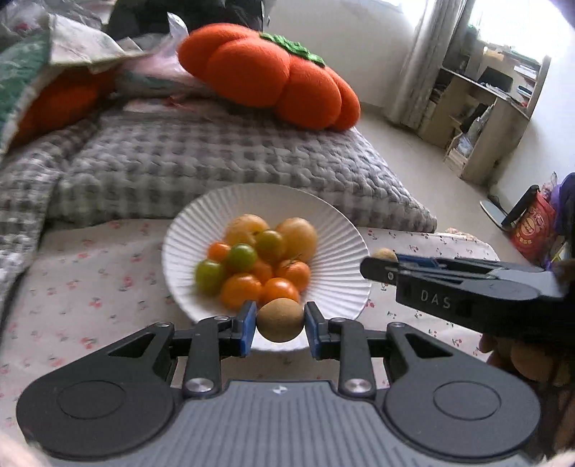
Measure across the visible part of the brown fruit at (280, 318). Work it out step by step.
True size ≈ 2.5 cm
Opposite edges: (280, 298), (280, 342)
Size in pixels = 342 - 298 = 44 px
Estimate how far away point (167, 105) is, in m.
0.401
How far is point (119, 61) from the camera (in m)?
0.341
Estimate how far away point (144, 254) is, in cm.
28.0
